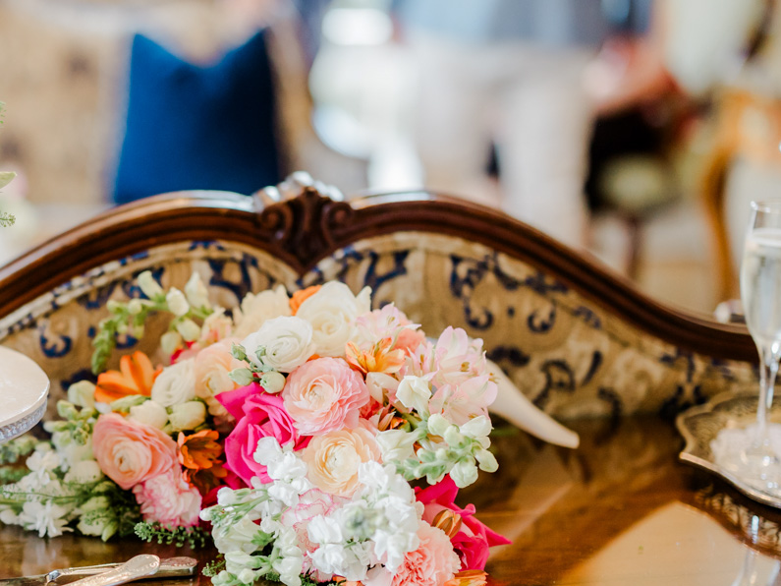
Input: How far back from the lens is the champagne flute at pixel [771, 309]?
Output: 124.6 centimetres
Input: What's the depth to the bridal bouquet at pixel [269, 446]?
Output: 108.8 centimetres
